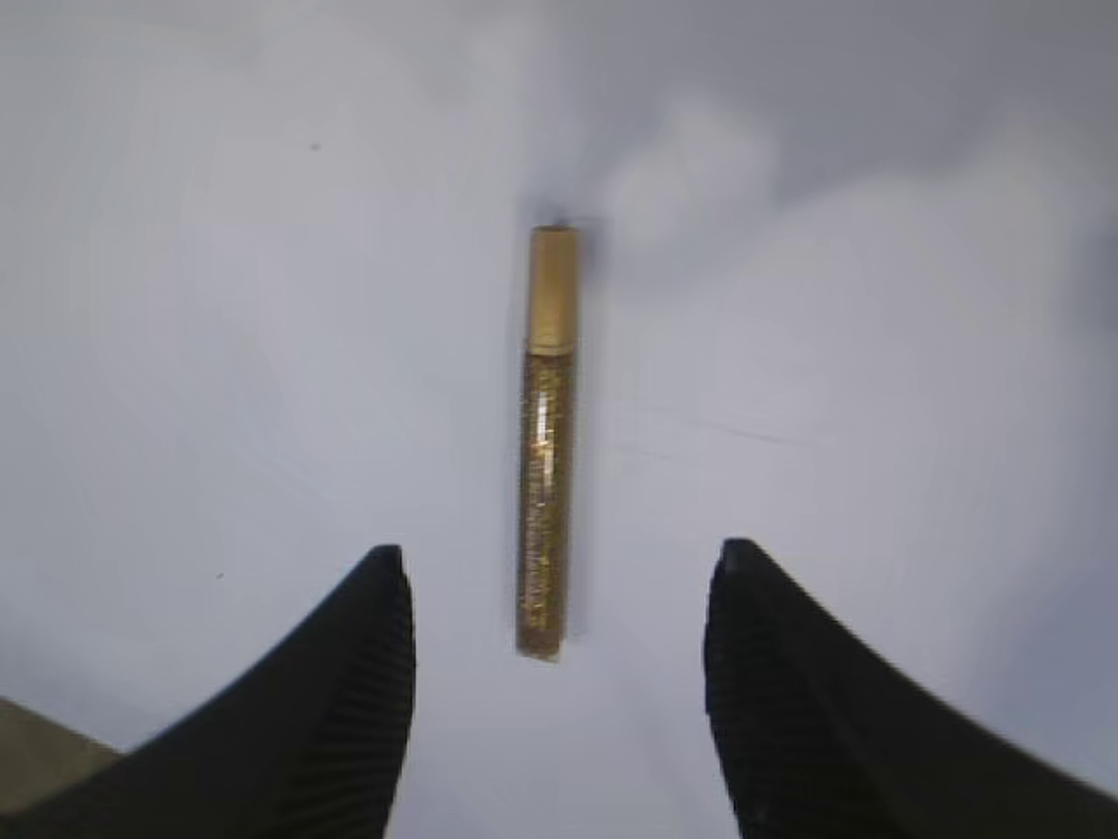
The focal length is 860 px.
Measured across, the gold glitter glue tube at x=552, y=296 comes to 14 millimetres.
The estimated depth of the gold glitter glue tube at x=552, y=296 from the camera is 221 millimetres.
